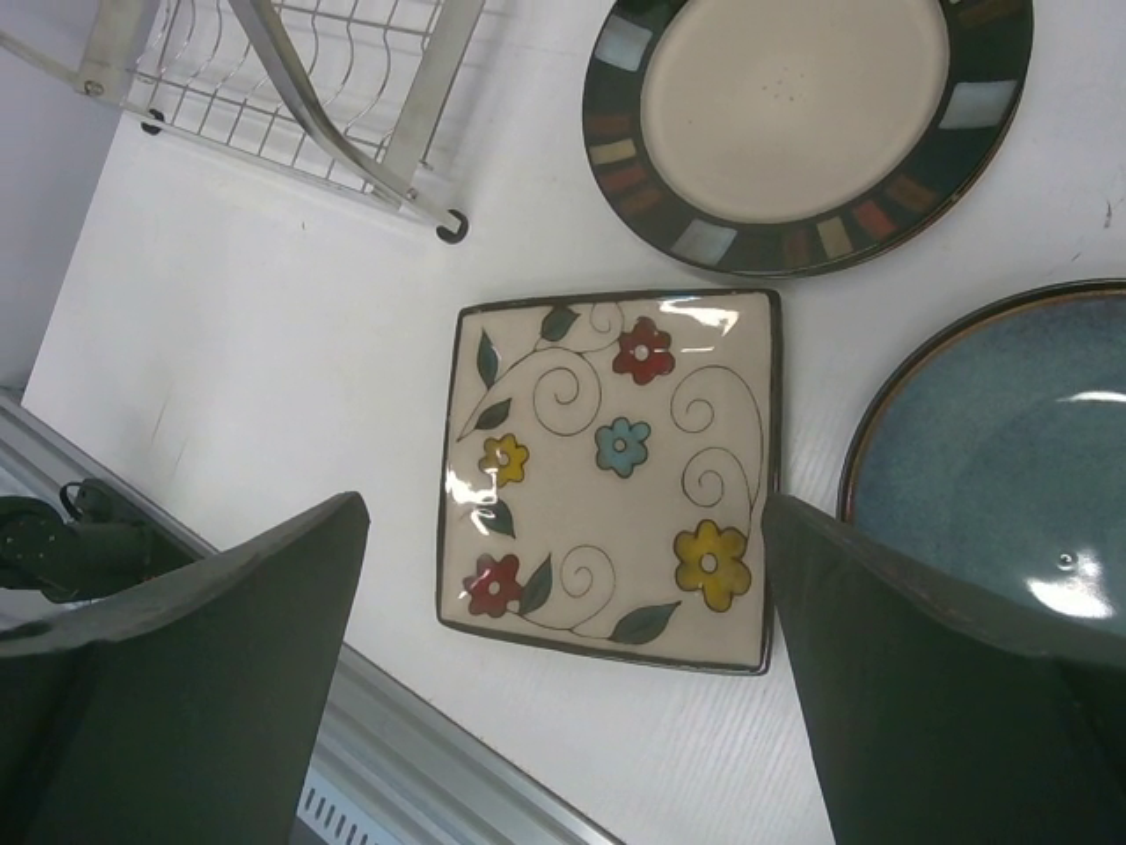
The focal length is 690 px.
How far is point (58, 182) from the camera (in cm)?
67.7
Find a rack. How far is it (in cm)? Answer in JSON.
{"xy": [294, 80], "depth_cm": 33.9}
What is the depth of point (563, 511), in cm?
42.7
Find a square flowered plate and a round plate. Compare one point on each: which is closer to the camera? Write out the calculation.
Square flowered plate: at (611, 423), depth: about 41.9 cm
Round plate: at (767, 136), depth: about 37.3 cm
Compare the depths: 37.3 < 41.9
Closer: round plate
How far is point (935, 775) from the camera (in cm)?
8.0
